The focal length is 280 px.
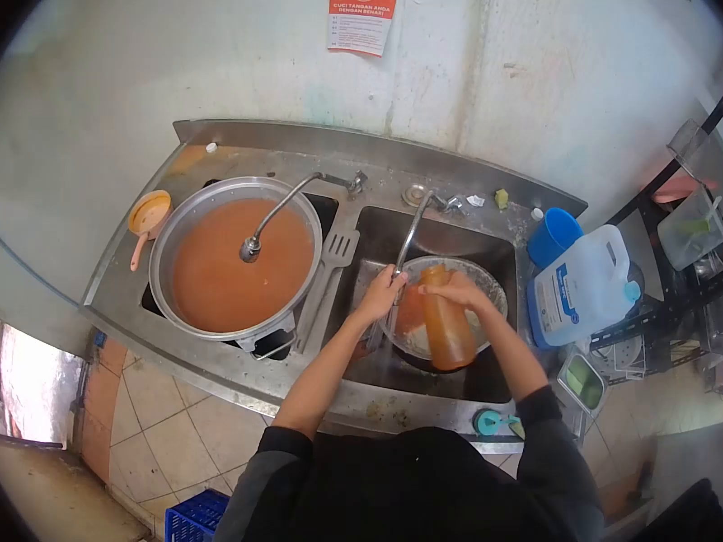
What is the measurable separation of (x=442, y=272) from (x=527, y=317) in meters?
0.282

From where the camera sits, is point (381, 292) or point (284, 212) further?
point (284, 212)

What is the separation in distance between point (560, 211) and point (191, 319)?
39.48 inches

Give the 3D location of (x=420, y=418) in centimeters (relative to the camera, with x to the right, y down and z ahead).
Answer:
(11.7, 29.9, 49.9)

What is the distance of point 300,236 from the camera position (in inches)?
26.48

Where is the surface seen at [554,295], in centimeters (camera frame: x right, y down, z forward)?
(42.1, 5.5, 50.2)

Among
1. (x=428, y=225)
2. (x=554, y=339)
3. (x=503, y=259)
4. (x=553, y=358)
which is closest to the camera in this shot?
(x=554, y=339)

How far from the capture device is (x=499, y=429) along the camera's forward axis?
48.3 centimetres

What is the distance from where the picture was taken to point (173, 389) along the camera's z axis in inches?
42.97

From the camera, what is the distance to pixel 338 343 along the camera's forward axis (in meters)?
0.422

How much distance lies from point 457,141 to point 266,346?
2.328 feet

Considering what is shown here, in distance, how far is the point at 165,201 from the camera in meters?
0.675

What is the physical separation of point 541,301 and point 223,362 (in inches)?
28.86

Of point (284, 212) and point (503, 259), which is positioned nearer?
point (284, 212)

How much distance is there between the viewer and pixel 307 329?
56.9 cm

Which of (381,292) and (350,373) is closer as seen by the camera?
(381,292)

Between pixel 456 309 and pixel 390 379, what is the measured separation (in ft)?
1.317

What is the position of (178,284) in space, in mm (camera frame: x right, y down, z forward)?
(-475, 35, 609)

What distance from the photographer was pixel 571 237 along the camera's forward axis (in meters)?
0.574

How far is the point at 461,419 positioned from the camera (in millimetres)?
505

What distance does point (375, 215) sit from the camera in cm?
80.2

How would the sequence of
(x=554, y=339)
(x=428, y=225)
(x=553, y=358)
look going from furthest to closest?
1. (x=428, y=225)
2. (x=553, y=358)
3. (x=554, y=339)

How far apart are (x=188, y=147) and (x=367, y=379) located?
1047 mm
